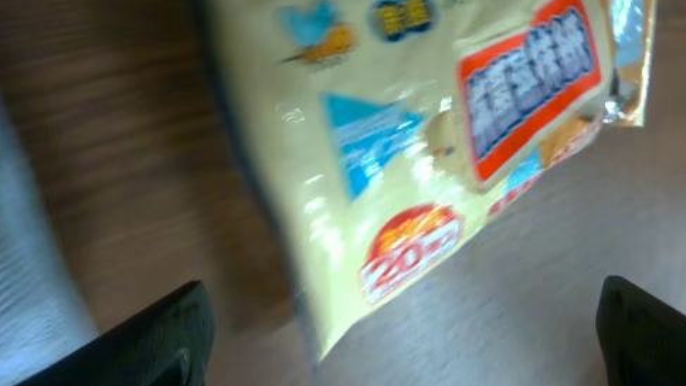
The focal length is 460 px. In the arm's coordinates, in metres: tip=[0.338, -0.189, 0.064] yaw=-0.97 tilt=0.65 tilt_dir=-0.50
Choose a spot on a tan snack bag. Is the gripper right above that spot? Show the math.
Tan snack bag: at (430, 50)
Going straight down, the gripper lands at: (321, 239)
Error right in the picture ≈ 0.031 m
Error up in the picture ≈ 0.053 m
Picture right, in the arm's axes = (cos(yaw), sin(yaw)) = (cos(-0.97), sin(-0.97)) = (0.565, -0.825)
Picture up, in the arm's axes = (-sin(yaw), cos(yaw)) = (0.825, 0.565)
Move = error right × picture right + error up × picture up = 0.031 × (0.565, -0.825) + 0.053 × (0.825, 0.565) = (0.061, 0.004) m
New position = tip + move = (0.338, -0.189) + (0.061, 0.004) = (0.399, -0.185) m
Length of the move = √(0.061² + 0.004²) = 0.061 m
Lined up (within 0.02 m)? 0.061 ≥ 0.02, so no
